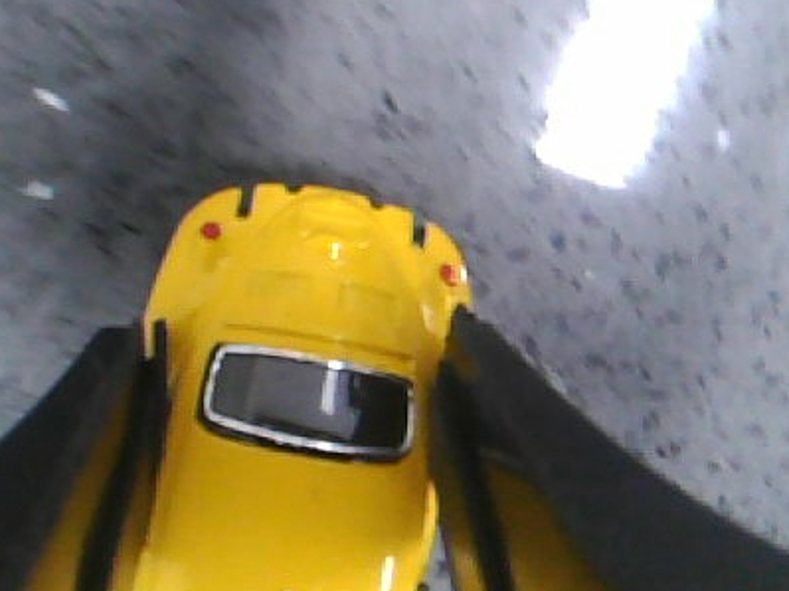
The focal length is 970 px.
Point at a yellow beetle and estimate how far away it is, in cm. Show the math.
Pixel: (305, 303)
Edge pixels: (166, 427), (427, 461)
Size in pixels = sqrt((427 - 166)^2 + (461 - 427)^2) = 263 px
True size ≈ 3.1 cm
Depth = focal length * true size / size in pixels = 970 * 3.1 / 263 = 11.4 cm
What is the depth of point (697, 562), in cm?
6.8
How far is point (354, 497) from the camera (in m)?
0.112
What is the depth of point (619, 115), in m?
0.155
